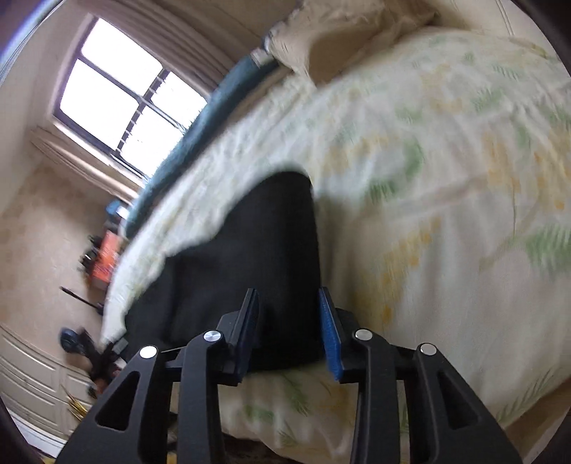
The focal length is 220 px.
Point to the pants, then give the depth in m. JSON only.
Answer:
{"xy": [249, 250], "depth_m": 0.169}

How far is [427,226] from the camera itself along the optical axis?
113 millimetres

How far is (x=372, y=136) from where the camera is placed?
182 millimetres

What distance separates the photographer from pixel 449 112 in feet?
0.42

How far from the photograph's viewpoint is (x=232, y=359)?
6.7 cm

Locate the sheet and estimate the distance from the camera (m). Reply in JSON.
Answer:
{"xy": [446, 178], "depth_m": 0.113}

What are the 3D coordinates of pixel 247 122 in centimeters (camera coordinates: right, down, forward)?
(-12.0, -33.5, 55.7)

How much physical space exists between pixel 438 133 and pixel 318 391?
0.688 feet

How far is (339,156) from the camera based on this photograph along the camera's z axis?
0.20 m

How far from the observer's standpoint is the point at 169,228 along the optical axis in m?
0.56

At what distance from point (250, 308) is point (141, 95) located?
6.739 feet

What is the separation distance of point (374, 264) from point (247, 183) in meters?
0.26

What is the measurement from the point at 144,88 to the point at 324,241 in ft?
6.56

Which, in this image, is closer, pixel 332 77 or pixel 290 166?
pixel 290 166

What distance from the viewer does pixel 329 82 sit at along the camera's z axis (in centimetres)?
32.8

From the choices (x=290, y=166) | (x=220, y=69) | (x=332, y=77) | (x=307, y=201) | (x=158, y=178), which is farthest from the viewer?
(x=220, y=69)

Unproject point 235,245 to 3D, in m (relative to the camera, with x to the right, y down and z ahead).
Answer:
(-0.050, 0.006, 0.197)

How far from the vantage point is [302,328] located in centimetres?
11.3

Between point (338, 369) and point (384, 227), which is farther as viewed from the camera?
point (384, 227)
